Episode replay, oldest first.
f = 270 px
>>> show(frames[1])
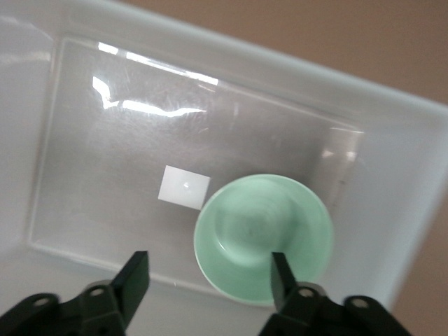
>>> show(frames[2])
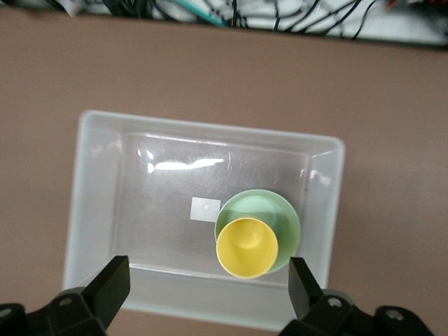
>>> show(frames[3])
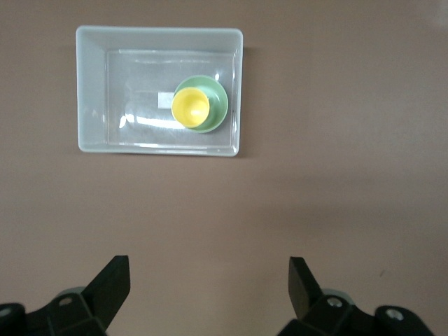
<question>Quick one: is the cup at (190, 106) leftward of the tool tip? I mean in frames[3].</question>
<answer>Yes.</answer>
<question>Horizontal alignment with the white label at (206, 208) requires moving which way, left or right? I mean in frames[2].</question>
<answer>Pretty sure it's left.</answer>
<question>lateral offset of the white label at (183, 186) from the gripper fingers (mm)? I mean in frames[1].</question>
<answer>I'd say 32 mm left.</answer>
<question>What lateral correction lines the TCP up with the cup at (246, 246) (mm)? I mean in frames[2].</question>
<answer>Roughly 38 mm right.</answer>
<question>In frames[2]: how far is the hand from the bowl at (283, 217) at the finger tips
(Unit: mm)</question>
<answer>Around 259 mm to the bowl at (283, 217).</answer>
